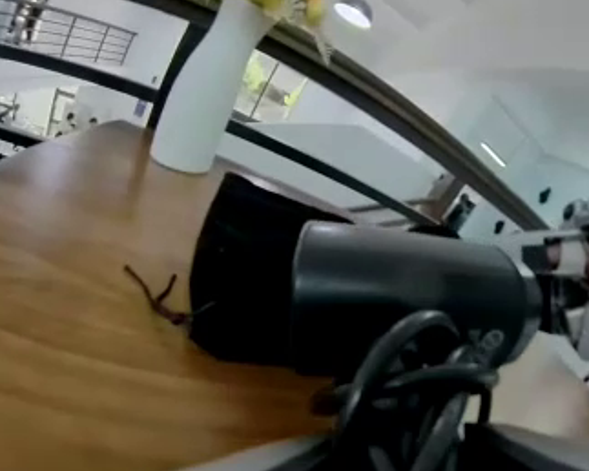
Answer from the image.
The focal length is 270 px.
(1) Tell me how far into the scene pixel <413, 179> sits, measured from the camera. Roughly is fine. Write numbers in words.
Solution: two hundred sixteen centimetres
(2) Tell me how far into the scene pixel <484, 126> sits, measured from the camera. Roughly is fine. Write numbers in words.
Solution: two hundred ninety-three centimetres
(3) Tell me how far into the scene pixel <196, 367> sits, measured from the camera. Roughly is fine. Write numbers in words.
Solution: sixteen centimetres
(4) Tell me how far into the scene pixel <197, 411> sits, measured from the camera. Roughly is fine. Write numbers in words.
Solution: fourteen centimetres
